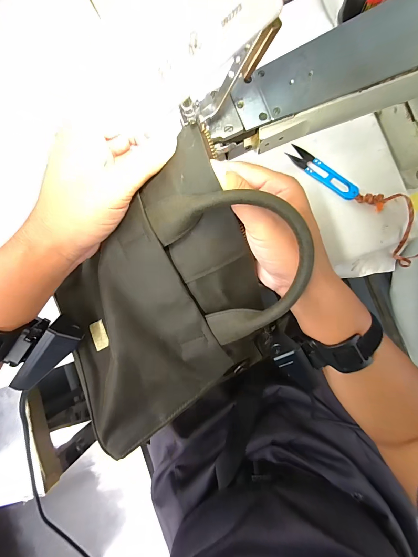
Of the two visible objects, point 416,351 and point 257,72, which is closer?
point 257,72

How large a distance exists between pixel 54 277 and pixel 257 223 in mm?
166

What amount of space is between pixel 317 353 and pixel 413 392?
0.330ft

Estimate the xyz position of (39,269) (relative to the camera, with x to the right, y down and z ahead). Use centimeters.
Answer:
(-12.3, -0.7, 17.8)

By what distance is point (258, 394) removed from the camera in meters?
0.40

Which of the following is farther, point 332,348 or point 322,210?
point 322,210

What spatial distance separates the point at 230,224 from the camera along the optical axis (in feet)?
0.64

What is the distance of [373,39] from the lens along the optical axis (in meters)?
0.19

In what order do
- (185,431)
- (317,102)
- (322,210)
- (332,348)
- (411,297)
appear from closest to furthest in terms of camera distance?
(317,102) < (332,348) < (322,210) < (185,431) < (411,297)

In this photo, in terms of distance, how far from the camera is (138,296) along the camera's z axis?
22.6cm

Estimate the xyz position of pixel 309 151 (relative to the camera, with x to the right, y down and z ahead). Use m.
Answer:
(0.131, -0.165, 0.321)

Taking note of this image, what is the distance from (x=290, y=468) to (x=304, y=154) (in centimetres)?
43.6

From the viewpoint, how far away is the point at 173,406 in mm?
243

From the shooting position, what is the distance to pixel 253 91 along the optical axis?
0.19 m

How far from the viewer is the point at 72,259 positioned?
0.20 meters

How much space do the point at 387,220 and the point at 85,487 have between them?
937 mm

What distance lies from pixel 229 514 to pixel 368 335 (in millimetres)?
284

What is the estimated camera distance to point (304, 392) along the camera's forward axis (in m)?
0.42

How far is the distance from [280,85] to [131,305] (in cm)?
21.9

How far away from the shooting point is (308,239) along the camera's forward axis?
0.17m

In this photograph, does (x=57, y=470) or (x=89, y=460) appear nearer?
(x=57, y=470)

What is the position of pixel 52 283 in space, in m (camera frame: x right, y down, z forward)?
(-0.128, 0.004, 0.201)

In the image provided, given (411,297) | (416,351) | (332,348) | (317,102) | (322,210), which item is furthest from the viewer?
(416,351)
